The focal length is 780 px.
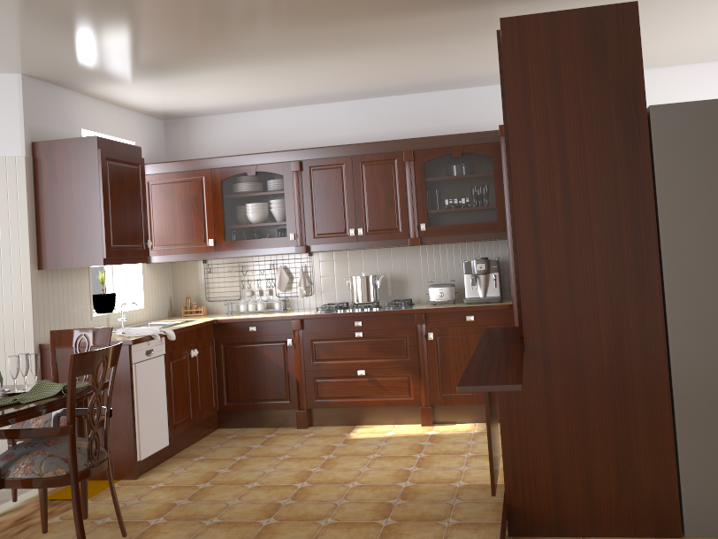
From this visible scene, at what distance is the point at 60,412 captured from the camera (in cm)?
321

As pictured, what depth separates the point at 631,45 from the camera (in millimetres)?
3165

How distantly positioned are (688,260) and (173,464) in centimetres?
330

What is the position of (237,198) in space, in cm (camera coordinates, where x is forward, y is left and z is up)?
(590, 92, 54)

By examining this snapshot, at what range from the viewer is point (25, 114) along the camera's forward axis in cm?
470

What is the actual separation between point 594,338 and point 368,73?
107 inches

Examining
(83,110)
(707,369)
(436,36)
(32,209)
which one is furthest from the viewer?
(83,110)

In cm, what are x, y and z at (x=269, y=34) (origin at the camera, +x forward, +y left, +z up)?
(417, 49, 127)

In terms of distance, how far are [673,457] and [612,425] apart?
0.86 feet

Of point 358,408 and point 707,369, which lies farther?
point 358,408

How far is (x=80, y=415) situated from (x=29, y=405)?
0.33 metres

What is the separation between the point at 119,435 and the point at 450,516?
6.84ft

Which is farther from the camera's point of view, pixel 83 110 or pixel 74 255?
pixel 83 110

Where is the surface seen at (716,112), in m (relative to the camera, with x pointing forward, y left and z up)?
(3.11, -1.44, 0.63)

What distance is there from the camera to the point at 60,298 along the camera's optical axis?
16.3 feet

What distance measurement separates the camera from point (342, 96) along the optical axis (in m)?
5.96

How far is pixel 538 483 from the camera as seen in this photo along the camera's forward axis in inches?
130

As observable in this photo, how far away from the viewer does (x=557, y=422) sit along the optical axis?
3.29 meters

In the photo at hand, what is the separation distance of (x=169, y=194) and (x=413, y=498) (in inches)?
126

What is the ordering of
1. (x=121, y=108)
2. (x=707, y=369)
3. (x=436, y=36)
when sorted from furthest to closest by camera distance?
(x=121, y=108) → (x=436, y=36) → (x=707, y=369)

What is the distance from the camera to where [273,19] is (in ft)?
12.9

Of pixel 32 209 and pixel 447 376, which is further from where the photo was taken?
pixel 447 376

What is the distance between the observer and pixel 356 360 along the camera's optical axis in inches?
222
